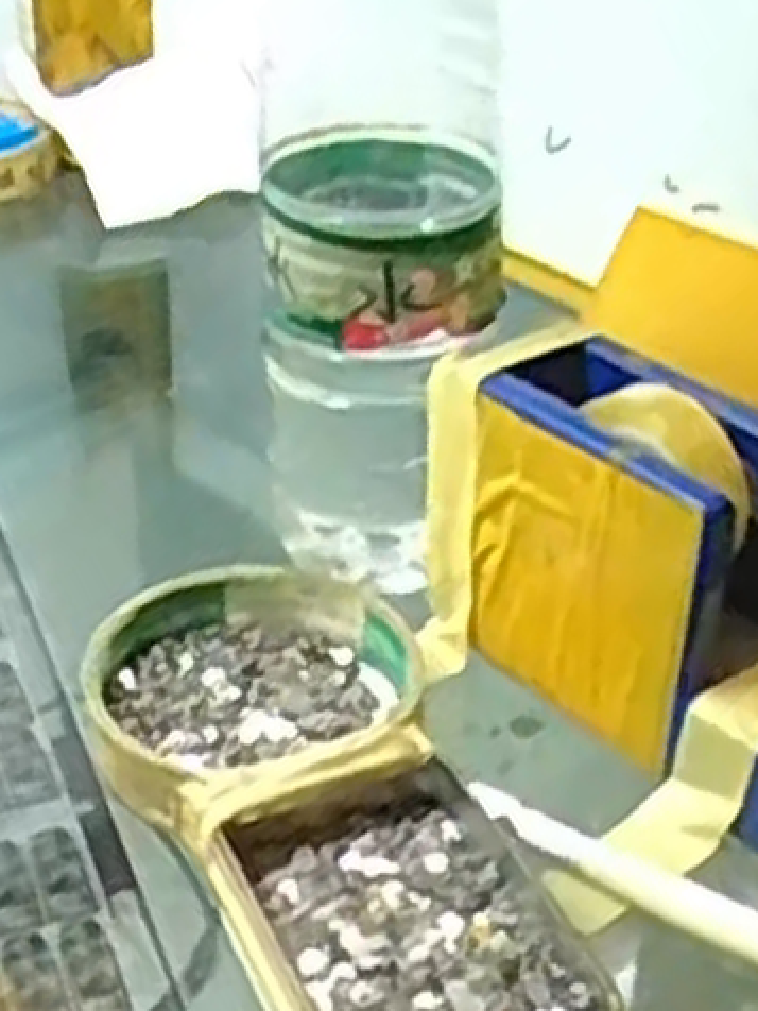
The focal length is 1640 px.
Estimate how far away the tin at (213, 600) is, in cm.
40.4
